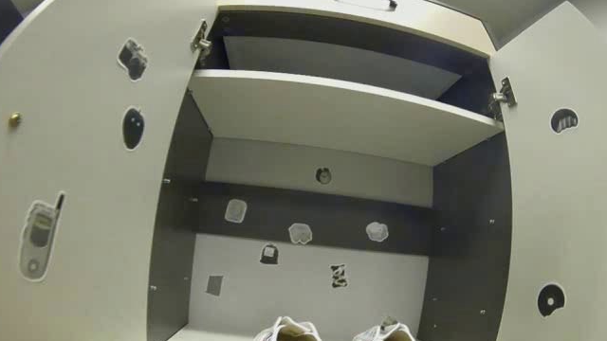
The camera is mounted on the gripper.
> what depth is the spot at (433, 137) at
51.8 cm.
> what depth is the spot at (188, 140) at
43.7 cm.
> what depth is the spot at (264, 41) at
51.2 cm.
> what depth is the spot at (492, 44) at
42.7 cm.
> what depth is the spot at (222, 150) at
60.8 cm.
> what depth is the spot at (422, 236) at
60.0 cm.
